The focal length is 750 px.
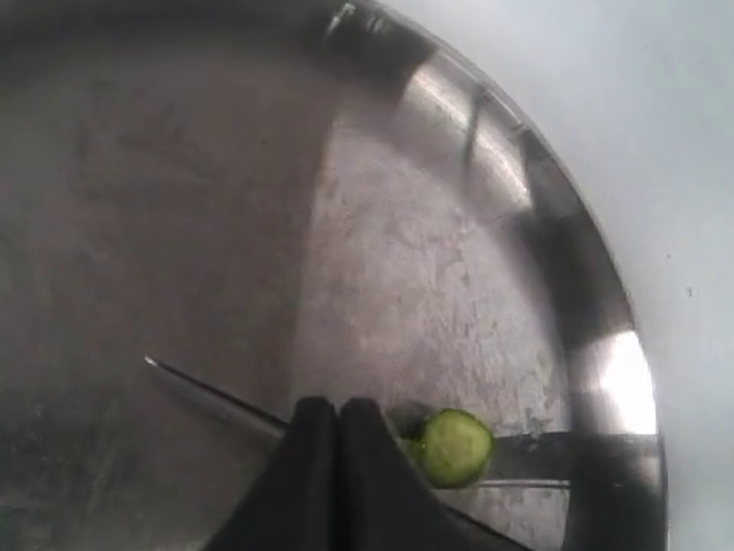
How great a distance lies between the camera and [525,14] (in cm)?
24.2

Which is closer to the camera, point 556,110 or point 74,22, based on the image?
point 74,22

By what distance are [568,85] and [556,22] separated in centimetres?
2.1

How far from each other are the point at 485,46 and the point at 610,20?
6.2cm

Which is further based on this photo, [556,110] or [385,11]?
[556,110]

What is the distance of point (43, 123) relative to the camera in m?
0.15

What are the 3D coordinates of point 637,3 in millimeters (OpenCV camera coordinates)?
(96, -97, 275)

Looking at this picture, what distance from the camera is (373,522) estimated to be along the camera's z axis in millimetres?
82

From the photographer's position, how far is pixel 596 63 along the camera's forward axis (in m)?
0.26

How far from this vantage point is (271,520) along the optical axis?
8.1 cm

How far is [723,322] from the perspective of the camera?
0.28 m

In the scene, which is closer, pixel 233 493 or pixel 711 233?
pixel 233 493

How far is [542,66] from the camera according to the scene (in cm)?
24.4

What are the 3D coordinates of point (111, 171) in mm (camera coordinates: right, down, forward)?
(-54, -22, 157)

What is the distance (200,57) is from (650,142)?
169 mm

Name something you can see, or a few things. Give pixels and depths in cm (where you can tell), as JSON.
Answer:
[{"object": "round cut slice", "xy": [453, 447]}, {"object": "knife blade", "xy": [214, 399]}, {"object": "plate", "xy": [117, 146], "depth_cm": 15.9}]

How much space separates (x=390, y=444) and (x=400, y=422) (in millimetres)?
92

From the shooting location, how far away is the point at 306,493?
0.09 m
